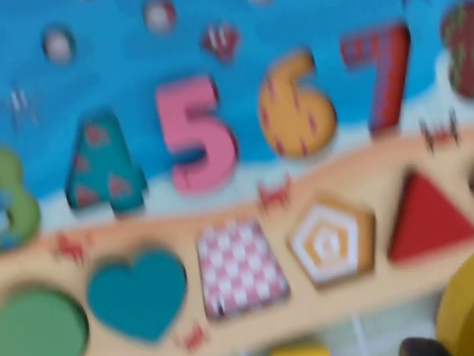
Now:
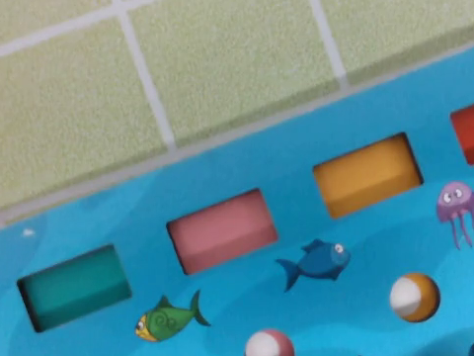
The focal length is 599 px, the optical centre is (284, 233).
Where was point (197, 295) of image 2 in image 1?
out of view
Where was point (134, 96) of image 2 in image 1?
out of view
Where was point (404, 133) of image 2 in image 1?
out of view
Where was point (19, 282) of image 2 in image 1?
out of view
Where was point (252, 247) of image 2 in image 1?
out of view
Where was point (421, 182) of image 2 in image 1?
out of view
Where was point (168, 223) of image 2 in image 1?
out of view
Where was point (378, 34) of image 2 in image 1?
out of view
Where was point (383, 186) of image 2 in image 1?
out of view
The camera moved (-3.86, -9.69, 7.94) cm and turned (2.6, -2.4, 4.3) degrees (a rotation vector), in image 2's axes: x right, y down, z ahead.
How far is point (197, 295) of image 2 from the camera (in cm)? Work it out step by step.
Same point in image 1: out of view, so can't triangulate
Estimated depth ≈ 14.7 cm
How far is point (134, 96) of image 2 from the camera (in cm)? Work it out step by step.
Same point in image 1: out of view, so can't triangulate
Estimated depth ≈ 16.1 cm
